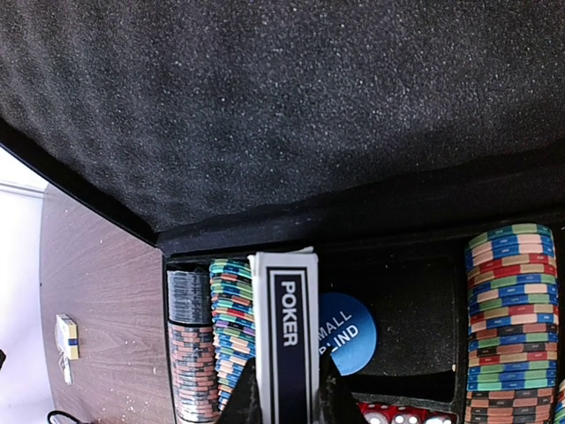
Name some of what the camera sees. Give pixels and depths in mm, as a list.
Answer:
- blue button [351, 334]: 148 mm

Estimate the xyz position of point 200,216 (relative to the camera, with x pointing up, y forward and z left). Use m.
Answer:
(-0.004, 0.179, 0.053)

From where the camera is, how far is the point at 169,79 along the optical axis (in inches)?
3.74

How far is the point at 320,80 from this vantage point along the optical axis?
0.090 meters

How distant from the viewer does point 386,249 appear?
120 mm

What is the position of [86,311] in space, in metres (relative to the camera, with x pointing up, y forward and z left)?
(-0.160, 0.383, 0.317)

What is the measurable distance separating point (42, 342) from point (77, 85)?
3.079ft

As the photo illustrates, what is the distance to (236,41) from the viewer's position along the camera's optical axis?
0.263 ft

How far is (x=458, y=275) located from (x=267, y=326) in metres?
0.088

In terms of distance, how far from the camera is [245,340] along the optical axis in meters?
0.153

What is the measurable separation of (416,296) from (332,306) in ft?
0.151

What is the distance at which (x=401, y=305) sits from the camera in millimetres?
140

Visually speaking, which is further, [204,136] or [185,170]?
[185,170]

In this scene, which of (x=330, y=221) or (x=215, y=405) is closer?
(x=330, y=221)

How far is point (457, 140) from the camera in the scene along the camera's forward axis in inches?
3.84

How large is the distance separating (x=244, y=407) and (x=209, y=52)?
10.2 cm

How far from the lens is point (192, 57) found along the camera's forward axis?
86 millimetres
